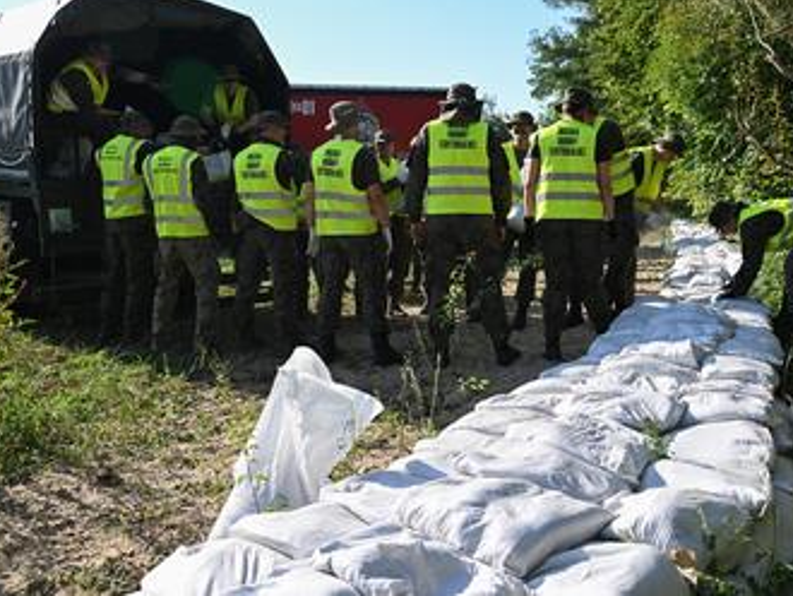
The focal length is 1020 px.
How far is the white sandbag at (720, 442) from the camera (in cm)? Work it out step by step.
Opposite edges: (666, 447), (775, 447)
Real size ≈ 36.7 cm
Apparent size = 775 - 666 = 109 px
Distance = focal length · real size / apparent size = 1020 · 36.7 / 109 = 343.4 cm
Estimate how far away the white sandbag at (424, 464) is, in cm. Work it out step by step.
Opposite edges: (388, 465), (454, 465)
Real size ≈ 20.4 cm
Apparent size = 454 - 388 = 66 px
Distance = focal length · real size / apparent size = 1020 · 20.4 / 66 = 315.3 cm
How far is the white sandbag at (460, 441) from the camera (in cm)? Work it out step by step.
Opposite edges: (415, 443), (498, 438)
Real size ≈ 27.8 cm
Apparent size = √((498 - 415)² + (443 - 438)²) = 83 px
Distance = focal length · real size / apparent size = 1020 · 27.8 / 83 = 341.6 cm
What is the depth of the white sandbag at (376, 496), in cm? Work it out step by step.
Opposite edges: (337, 504), (433, 478)
Real size ≈ 28.4 cm
Apparent size = √((433 - 337)² + (504 - 478)²) = 99 px
Distance = focal length · real size / apparent size = 1020 · 28.4 / 99 = 292.6 cm
